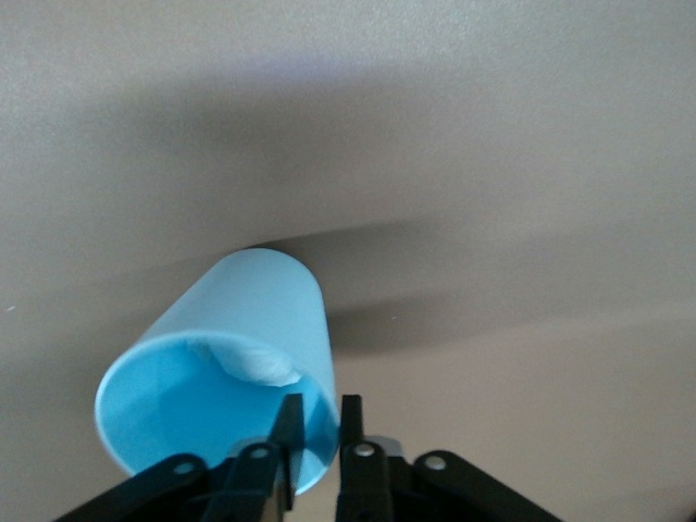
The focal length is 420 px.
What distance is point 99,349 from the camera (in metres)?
0.217

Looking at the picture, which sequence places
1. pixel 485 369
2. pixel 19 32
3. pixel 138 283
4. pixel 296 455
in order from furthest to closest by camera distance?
pixel 485 369 → pixel 138 283 → pixel 19 32 → pixel 296 455

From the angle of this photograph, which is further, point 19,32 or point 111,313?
point 111,313

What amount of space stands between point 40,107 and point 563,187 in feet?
0.724

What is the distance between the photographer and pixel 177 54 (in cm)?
16.0

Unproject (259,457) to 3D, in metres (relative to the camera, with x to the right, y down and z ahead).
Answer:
(-0.025, 0.054, 0.116)

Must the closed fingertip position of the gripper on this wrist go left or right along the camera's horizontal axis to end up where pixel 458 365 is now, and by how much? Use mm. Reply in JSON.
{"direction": "right", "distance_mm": 68}

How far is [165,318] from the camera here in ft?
0.428

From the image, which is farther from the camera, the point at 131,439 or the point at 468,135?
the point at 468,135

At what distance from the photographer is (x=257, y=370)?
197mm

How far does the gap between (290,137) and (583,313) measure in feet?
0.546

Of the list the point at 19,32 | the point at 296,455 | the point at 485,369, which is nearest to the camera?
the point at 296,455

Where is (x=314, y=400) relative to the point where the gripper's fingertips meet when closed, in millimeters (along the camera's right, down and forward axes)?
(-3, -5, 3)

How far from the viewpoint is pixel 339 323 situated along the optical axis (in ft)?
0.697

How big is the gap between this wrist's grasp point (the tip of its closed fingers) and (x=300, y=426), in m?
0.023

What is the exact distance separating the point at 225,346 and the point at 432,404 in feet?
0.389

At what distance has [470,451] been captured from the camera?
0.826ft

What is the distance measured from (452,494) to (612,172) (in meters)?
0.154

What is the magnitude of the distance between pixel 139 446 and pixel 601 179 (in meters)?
0.211

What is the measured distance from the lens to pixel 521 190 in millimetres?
184

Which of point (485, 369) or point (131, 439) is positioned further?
point (485, 369)

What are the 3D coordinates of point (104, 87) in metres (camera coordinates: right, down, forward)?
(-0.097, -0.069, 0.165)

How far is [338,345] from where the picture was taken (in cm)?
21.8

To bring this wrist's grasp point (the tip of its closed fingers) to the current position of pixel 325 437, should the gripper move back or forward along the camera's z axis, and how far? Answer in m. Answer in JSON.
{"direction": "back", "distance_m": 0.023}

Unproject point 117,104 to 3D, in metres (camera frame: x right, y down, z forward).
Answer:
(-0.093, -0.063, 0.167)

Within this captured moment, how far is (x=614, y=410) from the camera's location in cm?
23.9
